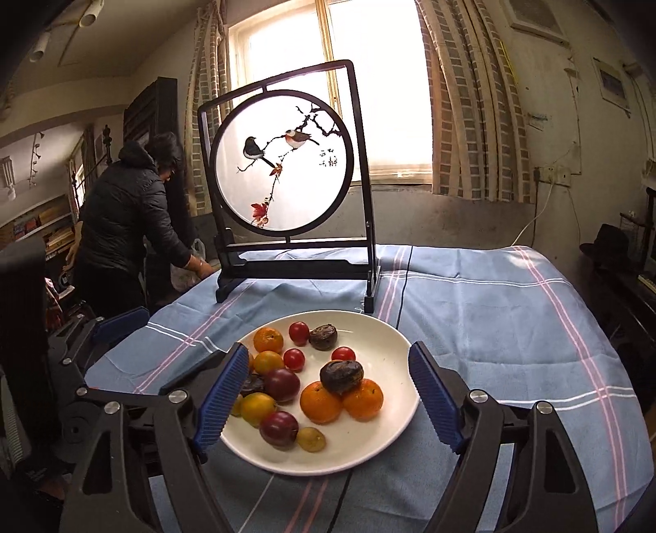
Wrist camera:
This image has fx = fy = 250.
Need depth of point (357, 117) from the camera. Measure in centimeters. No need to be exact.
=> 36cm or so.
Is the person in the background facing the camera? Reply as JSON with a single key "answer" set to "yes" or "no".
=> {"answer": "no"}
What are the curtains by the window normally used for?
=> They are used to block light and give privacy.
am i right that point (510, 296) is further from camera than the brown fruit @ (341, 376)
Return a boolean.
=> True
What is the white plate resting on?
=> The white plate is on a table covered with a blue cloth.
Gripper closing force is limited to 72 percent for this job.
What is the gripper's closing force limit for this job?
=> The closing force limit is 72 percent.
